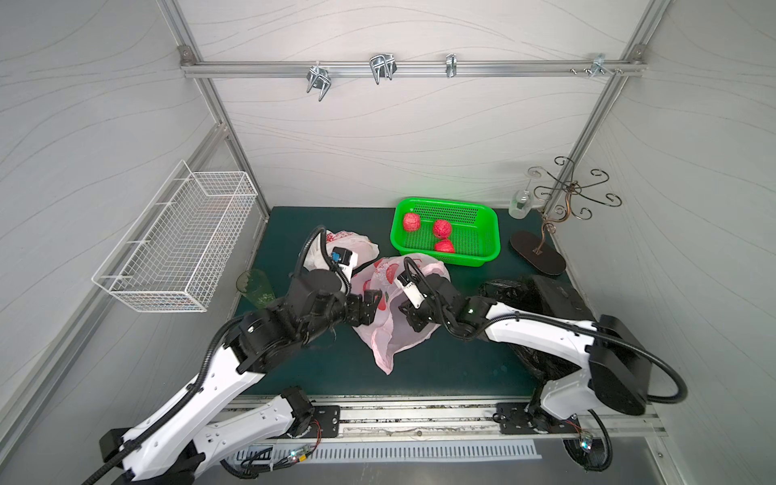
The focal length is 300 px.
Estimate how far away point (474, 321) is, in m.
0.580
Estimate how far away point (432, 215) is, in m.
1.180
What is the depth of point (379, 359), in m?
0.655
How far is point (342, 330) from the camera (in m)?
0.563
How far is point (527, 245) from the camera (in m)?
1.097
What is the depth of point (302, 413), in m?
0.638
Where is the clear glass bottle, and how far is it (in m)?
(521, 205), 0.978 m
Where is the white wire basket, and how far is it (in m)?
(202, 216), 0.779 m
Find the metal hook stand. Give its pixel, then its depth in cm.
(573, 190), 85.8 cm
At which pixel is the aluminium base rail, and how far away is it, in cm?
(386, 414), 76.7 cm
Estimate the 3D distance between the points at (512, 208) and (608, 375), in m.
0.643
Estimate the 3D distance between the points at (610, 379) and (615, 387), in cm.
1.1
